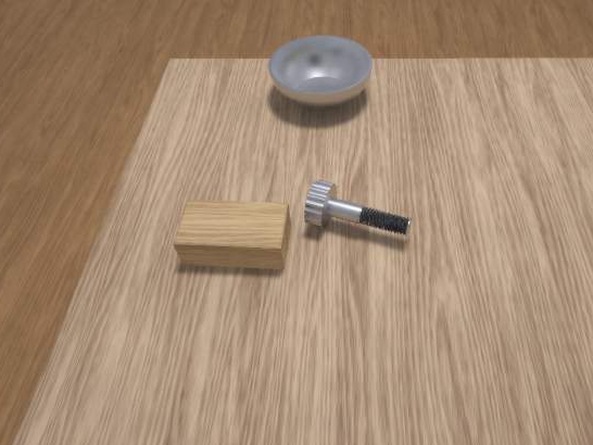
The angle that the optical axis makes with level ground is 49 degrees.
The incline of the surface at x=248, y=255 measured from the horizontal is 90 degrees.
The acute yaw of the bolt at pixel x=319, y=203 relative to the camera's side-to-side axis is 23 degrees.
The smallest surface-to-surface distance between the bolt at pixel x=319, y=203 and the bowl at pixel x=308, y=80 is 10.5 centimetres.
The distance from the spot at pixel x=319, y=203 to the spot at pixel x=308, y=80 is 21.3 centimetres.
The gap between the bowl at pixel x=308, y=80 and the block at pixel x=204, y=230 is 13.3 centimetres.
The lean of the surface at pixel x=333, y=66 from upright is 46 degrees.
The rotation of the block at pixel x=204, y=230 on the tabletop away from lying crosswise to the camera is 6 degrees.
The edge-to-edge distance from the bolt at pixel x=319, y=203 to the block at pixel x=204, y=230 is 1.3 centimetres.
